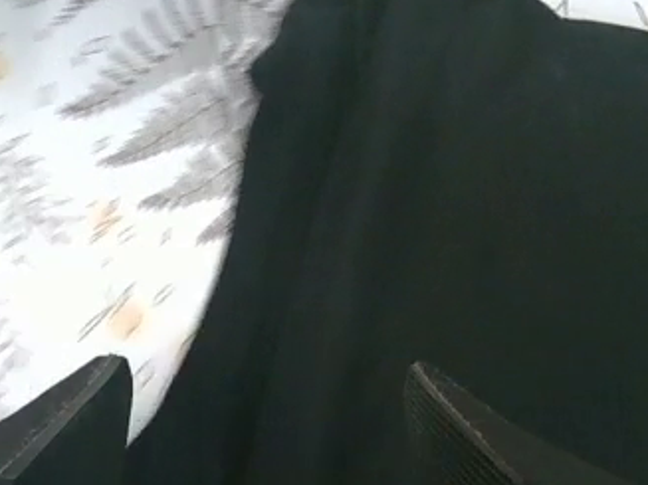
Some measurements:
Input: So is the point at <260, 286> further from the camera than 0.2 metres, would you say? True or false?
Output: true
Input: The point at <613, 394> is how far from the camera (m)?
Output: 0.253
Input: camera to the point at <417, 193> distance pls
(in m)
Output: 0.247
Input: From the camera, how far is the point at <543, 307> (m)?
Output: 0.248
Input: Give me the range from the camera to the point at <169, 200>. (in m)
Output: 0.241
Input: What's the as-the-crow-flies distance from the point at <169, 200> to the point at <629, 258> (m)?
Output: 0.146
